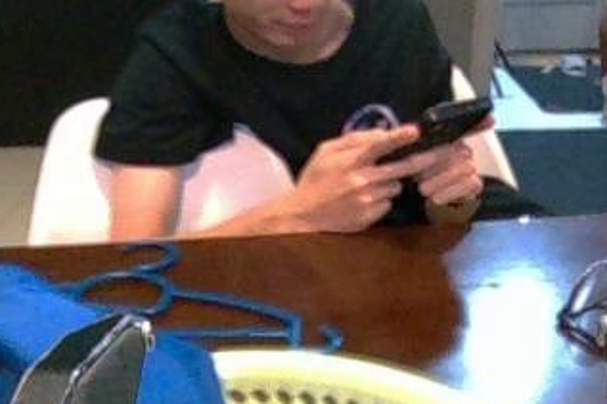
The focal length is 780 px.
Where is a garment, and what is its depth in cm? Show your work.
Pixel: (188, 83)
Edges: (111, 96), (451, 69)
Size in the image = √((451 − 111)² + (96 − 69)²) = 341 px
Physical size ≈ 40.8 cm
Depth = focal length × physical size / size in the image = 780 × 40.8 / 341 = 93.3 cm
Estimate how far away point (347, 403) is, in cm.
36.1
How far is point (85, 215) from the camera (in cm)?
83.8
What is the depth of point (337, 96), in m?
0.908
